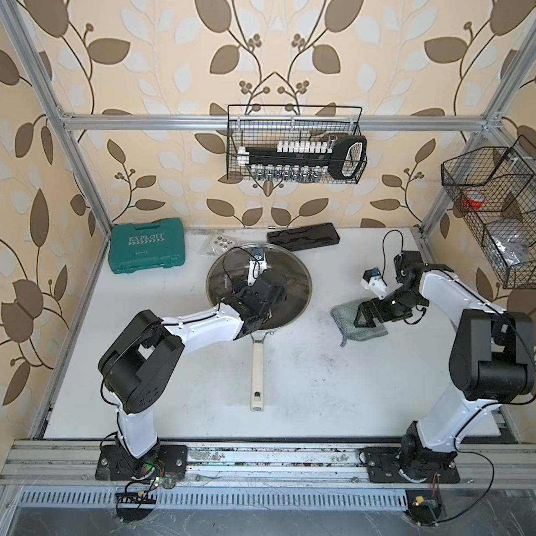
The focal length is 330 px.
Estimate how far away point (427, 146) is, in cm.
100.6
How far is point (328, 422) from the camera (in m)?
0.824
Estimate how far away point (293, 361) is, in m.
0.911
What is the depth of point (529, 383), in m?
0.487
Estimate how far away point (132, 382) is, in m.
0.479
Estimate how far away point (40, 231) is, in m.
0.895
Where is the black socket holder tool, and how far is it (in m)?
(340, 157), 0.851 m
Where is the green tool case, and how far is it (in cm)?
(160, 242), 112.5 cm
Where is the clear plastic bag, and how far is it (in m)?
(514, 248), 0.737 m
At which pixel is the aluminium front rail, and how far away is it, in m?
(30, 463), 0.765 m
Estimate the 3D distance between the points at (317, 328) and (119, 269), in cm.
65.3
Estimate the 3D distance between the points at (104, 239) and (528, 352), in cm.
123.8
